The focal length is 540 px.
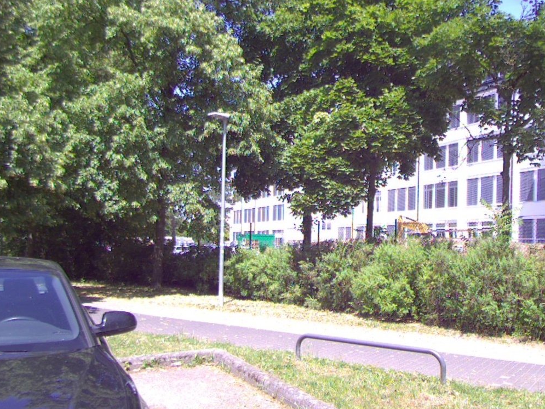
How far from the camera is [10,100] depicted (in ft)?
37.1

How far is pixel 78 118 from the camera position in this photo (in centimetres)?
1499

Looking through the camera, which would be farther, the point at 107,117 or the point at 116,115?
the point at 116,115

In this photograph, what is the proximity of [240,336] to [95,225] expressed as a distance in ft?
57.2

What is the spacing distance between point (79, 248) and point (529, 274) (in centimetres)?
1985

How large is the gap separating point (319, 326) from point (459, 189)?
49070 mm

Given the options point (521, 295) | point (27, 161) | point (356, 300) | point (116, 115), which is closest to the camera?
point (521, 295)

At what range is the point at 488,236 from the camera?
32.5ft

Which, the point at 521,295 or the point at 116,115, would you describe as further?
the point at 116,115

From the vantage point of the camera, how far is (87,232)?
79.5 feet

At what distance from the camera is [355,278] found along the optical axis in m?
11.4

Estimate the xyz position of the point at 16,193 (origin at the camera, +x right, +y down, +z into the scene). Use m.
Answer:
(-5.40, -0.20, 11.94)

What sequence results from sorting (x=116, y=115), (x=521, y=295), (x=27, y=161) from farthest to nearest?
(x=116, y=115)
(x=27, y=161)
(x=521, y=295)

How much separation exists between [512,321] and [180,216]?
9.55m

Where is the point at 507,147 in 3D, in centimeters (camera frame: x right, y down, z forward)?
(522, -122, 1172)

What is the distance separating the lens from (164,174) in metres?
15.5

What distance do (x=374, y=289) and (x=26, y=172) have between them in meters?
7.16

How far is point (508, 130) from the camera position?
1101 cm

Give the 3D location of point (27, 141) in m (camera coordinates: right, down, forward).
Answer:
(-4.58, -1.11, 10.65)

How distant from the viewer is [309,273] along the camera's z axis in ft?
43.0

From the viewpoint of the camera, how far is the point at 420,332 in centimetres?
927

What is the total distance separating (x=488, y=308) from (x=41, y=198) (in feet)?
30.7

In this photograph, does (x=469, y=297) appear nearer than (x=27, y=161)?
Yes
